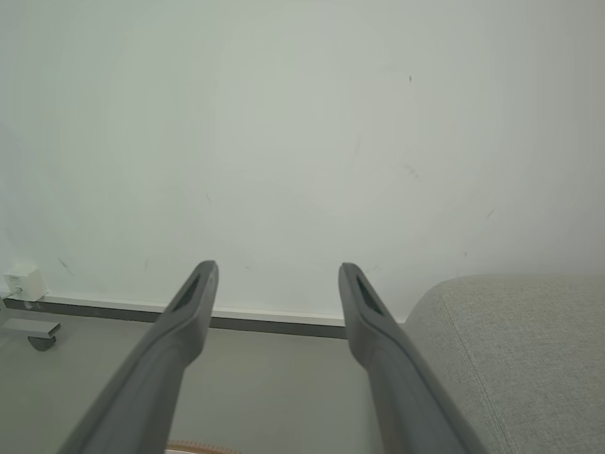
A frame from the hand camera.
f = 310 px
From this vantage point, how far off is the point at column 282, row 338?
79.4 centimetres
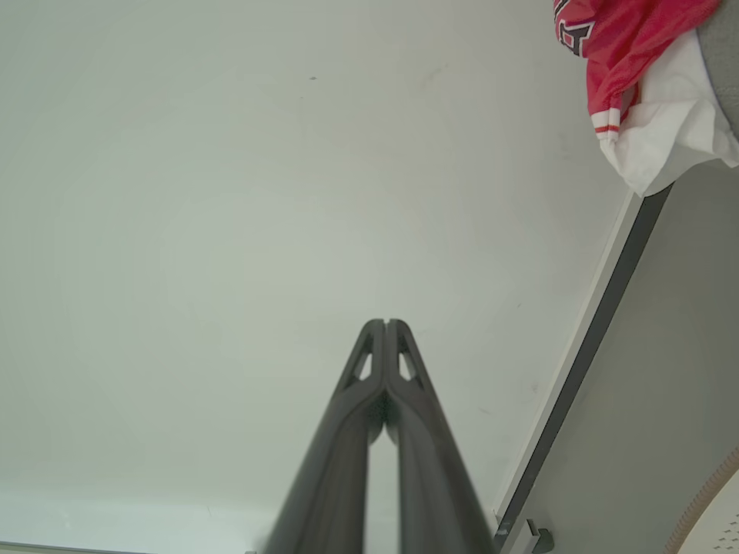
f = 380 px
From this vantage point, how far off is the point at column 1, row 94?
54.6 centimetres
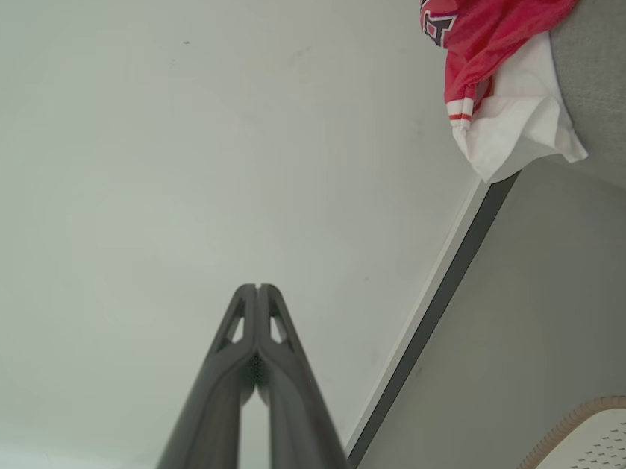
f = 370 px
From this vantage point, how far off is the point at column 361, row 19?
55.6 centimetres
